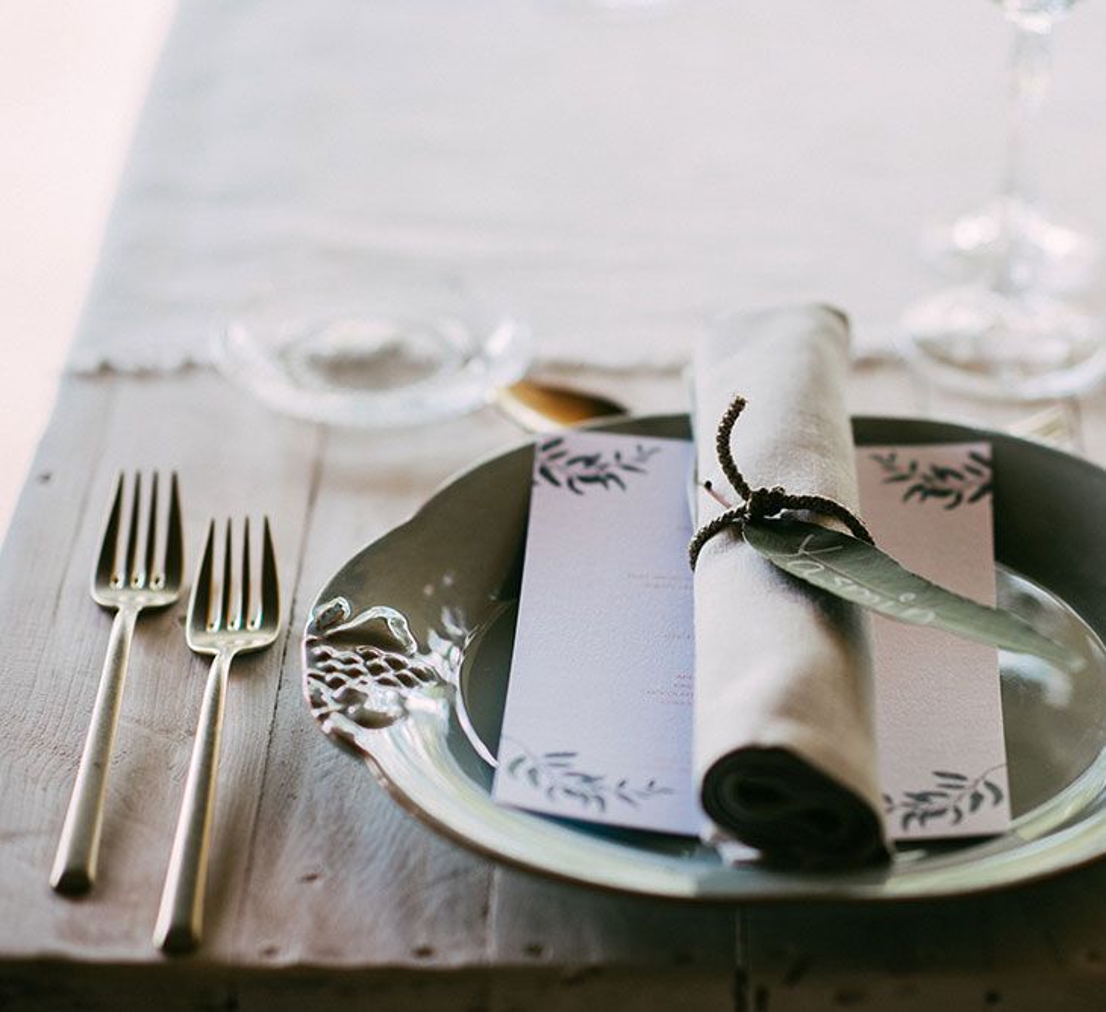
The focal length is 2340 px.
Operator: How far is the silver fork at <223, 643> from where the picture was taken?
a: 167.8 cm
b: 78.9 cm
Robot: b
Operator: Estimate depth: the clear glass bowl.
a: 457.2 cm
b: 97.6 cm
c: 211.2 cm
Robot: b
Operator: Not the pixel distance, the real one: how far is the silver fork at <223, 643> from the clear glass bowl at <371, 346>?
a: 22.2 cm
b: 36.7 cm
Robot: a
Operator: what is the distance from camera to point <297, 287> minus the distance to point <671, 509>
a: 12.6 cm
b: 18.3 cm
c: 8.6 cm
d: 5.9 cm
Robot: b
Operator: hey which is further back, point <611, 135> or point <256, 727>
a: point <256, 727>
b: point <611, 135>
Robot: b
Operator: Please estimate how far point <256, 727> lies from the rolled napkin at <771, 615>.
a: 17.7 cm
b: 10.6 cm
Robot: a
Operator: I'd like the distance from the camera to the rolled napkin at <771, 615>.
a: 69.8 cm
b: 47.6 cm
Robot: a
